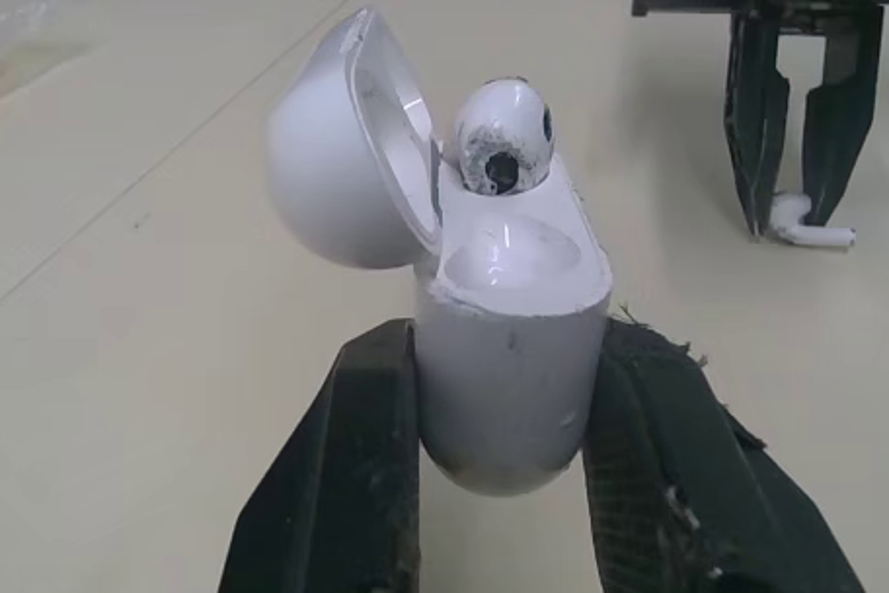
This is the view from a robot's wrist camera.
[request] Any idea how wide the earbud is (mm)? Use a full sentence.
[reply] To fit around the earbud, the fingers should spread 11 mm.
[request] In the actual world, the lid located at x=353, y=153 is how far from the earbud located at x=502, y=133 (mm)? Use a full sentence.
[reply] A straight line from the lid located at x=353, y=153 to the earbud located at x=502, y=133 would be 20 mm long.
[request] What is the longest measurement of the lid (mm)? Use a full sentence.
[reply] The length of the lid is about 28 mm.
[request] Checking: how far is the earbud from my camera right now (mm)? Use a full sentence.
[reply] Seen from the camera, the earbud lies at a depth of 83 mm.
[request] camera to the lid distance pls
(Unit: mm) Use a full sentence.
[reply] The scene depth at the lid is 70 mm.
